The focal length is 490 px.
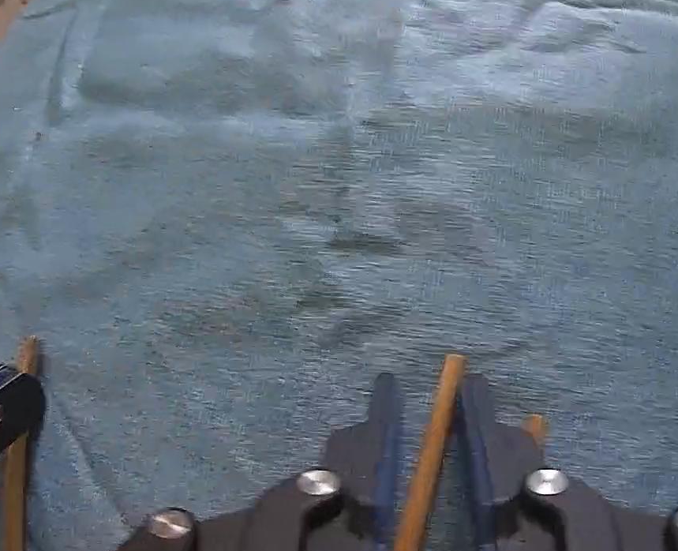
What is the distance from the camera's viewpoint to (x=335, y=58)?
177 mm

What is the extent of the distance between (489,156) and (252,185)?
0.262 ft

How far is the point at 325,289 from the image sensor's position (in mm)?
144

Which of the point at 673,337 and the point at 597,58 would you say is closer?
the point at 673,337

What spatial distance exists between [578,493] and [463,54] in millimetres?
155

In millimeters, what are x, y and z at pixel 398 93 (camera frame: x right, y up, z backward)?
(20, 65, -164)

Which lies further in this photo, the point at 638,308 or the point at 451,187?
the point at 451,187

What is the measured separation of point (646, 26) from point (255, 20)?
0.174 m

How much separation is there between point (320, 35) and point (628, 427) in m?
0.182

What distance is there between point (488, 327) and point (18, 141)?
0.241 metres

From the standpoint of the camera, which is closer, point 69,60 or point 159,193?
point 159,193

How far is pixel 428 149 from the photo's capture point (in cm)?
15.3

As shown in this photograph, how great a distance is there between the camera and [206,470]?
13.2 cm

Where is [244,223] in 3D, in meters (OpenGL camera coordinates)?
(-0.031, 0.017, -0.158)

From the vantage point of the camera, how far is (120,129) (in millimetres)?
189

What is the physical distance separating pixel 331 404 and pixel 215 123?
0.113m

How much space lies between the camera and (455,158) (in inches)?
5.91

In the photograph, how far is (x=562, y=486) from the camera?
0.237 ft

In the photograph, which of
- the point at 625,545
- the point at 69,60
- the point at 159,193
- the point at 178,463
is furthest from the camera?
the point at 69,60

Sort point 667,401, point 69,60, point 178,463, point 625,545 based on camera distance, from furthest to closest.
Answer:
point 69,60, point 178,463, point 667,401, point 625,545

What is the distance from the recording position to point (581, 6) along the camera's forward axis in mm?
166

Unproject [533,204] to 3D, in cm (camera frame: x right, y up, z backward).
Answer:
(5.9, 2.2, -13.9)

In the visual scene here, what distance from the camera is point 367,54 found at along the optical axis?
6.87 inches
